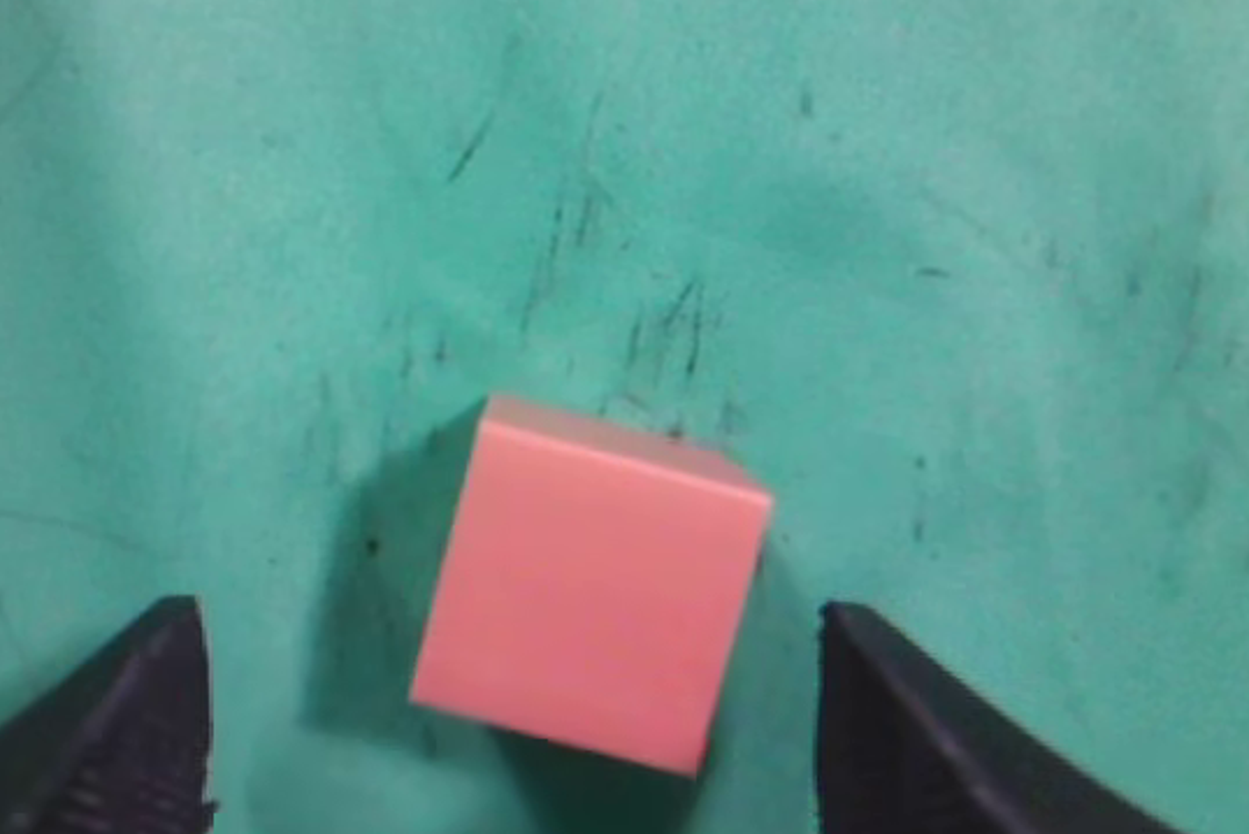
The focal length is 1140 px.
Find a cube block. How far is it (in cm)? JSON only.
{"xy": [590, 584], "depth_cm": 11.9}
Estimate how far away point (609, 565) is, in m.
0.119
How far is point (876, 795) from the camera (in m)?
0.081
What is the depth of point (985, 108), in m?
0.146
